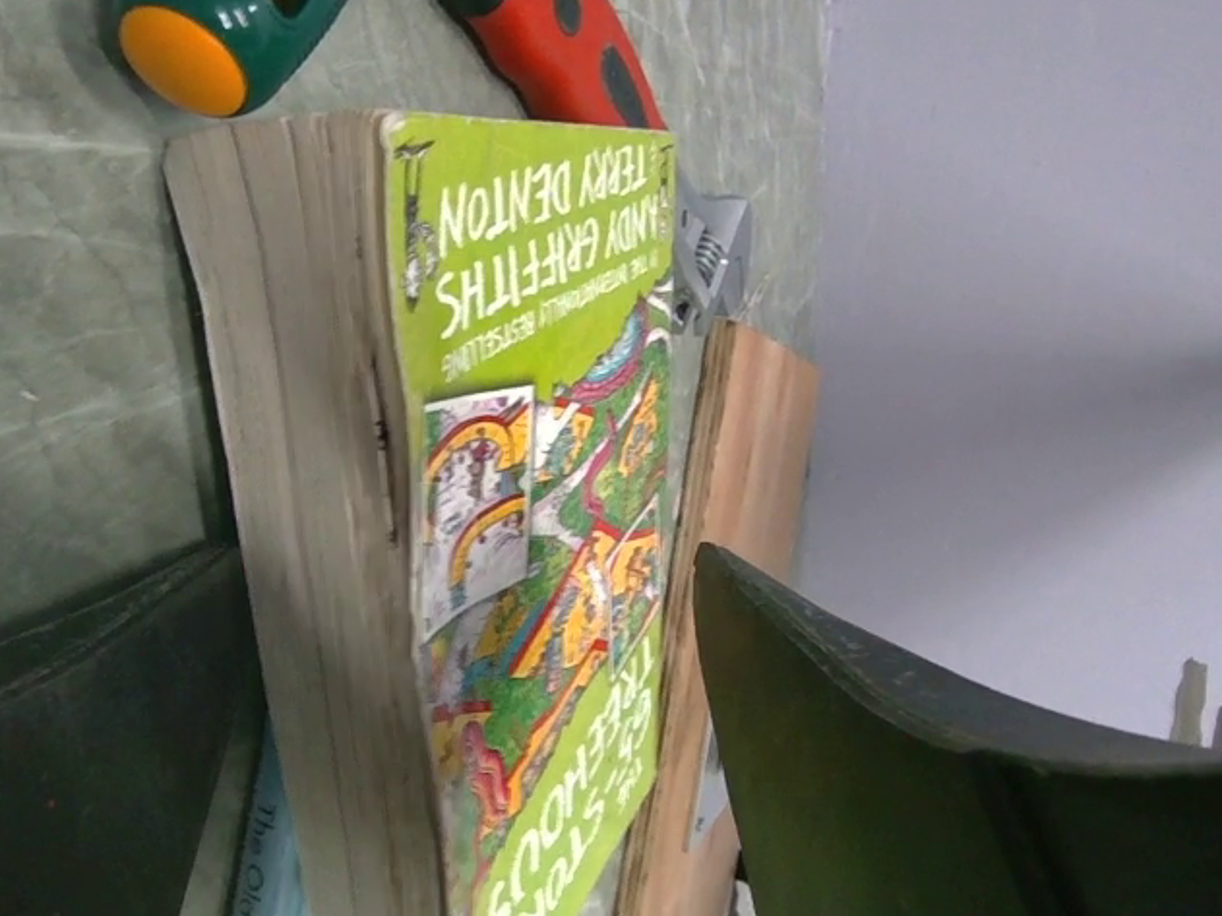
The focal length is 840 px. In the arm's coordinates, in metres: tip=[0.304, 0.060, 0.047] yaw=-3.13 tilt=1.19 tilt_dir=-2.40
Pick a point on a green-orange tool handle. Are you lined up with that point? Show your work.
Green-orange tool handle: pixel (212, 30)
Going straight down, the gripper lands at: (472, 558)
Gap right in the image ~ -0.041 m
Gap up in the image ~ 0.079 m
Image right, in the arm's axes = (cos(yaw), sin(yaw)) = (cos(-3.13), sin(-3.13)) = (-1.000, -0.012)
Image up, in the arm's axes = (-sin(yaw), cos(yaw)) = (0.012, -1.000)
Move = gap right * image right + gap up * image up = -0.041 * (-1.000, -0.012) + 0.079 * (0.012, -1.000) = (0.042, -0.079) m
Target = tip + move = (0.304, 0.060) + (0.042, -0.079) = (0.346, -0.019) m
Distance to move = sqrt(0.042**2 + (-0.079)**2) = 0.089 m
Lined up (within 0.02 m)? 0.089 >= 0.02, so no
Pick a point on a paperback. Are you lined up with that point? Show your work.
Paperback: pixel (521, 436)
Going straight down, the gripper lands at: (472, 558)
Gap right in the image ~ 0.014 m
Gap up in the image ~ 0.020 m
Image right, in the arm's axes = (cos(yaw), sin(yaw)) = (cos(-3.13), sin(-3.13)) = (-1.000, -0.012)
Image up, in the arm's axes = (-sin(yaw), cos(yaw)) = (0.012, -1.000)
Move = gap right * image right + gap up * image up = 0.014 * (-1.000, -0.012) + 0.020 * (0.012, -1.000) = (-0.014, -0.020) m
Target = tip + move = (0.304, 0.060) + (-0.014, -0.020) = (0.290, 0.040) m
Distance to move = sqrt((-0.014)**2 + (-0.020)**2) = 0.024 m
Lined up (within 0.02 m)? 0.024 >= 0.02, so no
